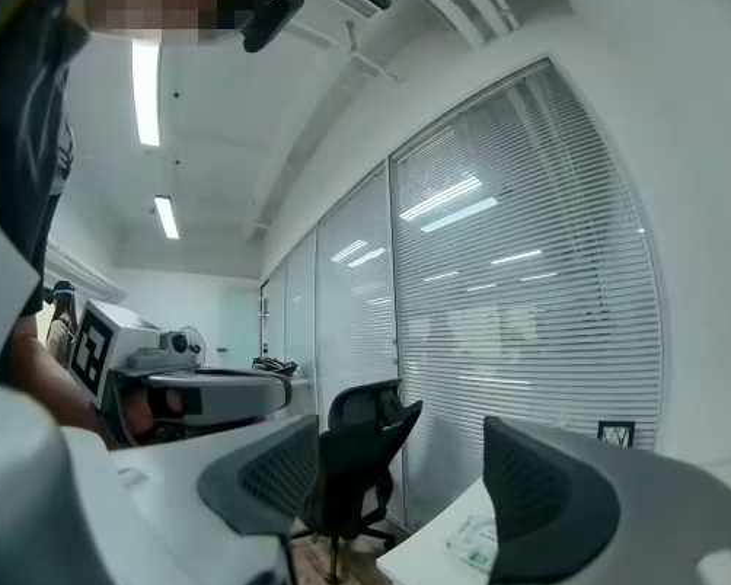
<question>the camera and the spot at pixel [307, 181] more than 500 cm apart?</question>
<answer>nope</answer>
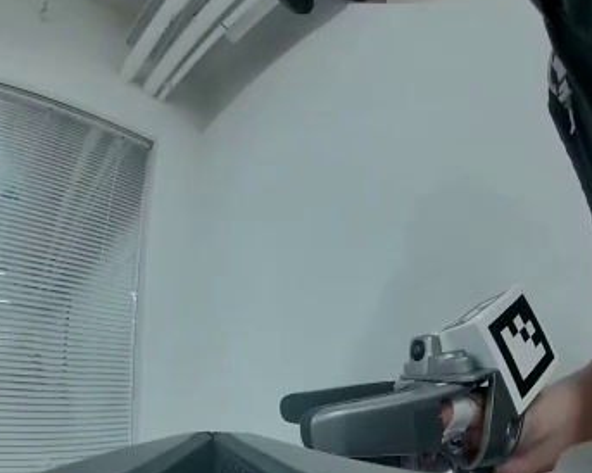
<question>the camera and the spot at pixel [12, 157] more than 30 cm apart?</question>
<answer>yep</answer>
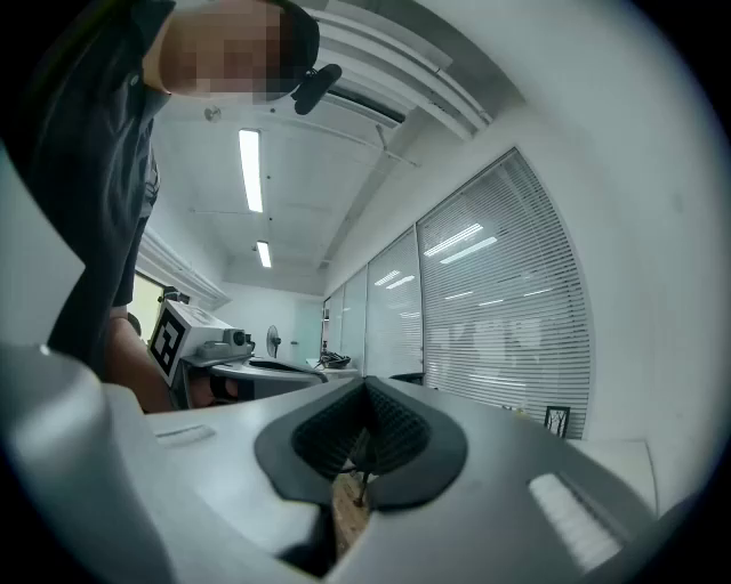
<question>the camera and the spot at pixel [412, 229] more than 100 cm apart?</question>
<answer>yep</answer>
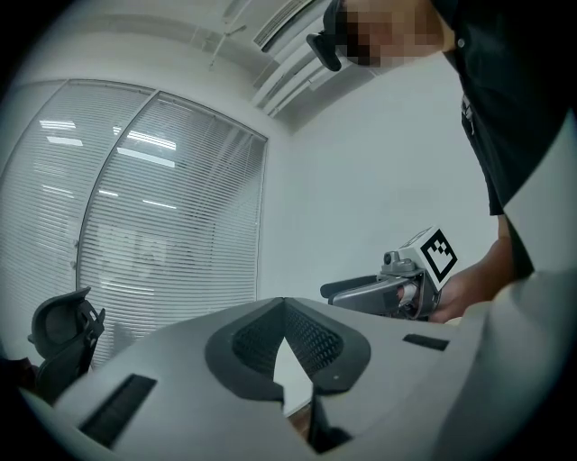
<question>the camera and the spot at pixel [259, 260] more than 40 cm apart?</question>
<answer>yep</answer>
